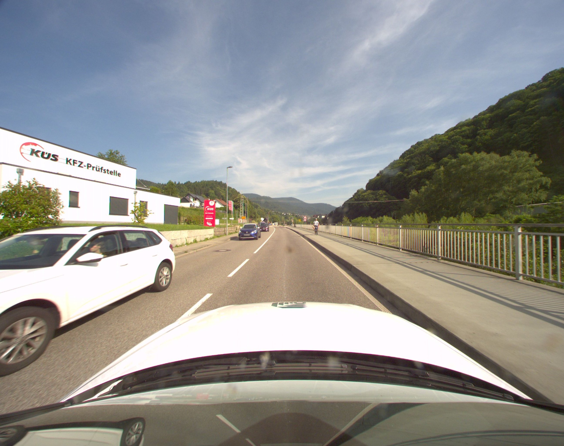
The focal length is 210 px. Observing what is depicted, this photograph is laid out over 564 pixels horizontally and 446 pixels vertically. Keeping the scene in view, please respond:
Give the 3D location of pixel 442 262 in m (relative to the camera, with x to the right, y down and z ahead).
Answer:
(4.81, 1.25, 6.47)

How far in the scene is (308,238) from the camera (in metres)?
18.9

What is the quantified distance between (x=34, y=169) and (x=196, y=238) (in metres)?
12.3

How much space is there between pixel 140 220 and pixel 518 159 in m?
86.6

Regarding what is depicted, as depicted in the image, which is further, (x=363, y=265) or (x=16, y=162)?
(x=16, y=162)

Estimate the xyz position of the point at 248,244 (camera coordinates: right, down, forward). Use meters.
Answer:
(-2.84, 1.66, 15.95)

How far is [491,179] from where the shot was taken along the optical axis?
62.3 m

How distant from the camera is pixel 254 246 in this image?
1392 centimetres

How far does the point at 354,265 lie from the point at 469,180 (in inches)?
3521

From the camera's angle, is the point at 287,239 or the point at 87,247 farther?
the point at 287,239

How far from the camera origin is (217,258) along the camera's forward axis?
9610 mm

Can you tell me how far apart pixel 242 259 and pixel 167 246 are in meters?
4.01

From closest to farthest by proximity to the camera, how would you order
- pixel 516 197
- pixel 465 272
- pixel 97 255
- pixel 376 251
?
1. pixel 97 255
2. pixel 465 272
3. pixel 376 251
4. pixel 516 197

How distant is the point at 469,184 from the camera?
67.9 m

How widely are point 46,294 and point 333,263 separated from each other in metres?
6.91

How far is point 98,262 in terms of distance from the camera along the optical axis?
3.30 metres

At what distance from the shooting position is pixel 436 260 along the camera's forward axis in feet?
22.3

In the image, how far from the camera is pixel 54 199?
815 cm

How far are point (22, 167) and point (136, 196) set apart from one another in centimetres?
751

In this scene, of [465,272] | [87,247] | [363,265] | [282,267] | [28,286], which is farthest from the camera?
[282,267]

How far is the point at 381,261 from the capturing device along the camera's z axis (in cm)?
700

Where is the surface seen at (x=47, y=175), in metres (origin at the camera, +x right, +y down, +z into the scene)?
(-15.02, -2.86, 13.26)
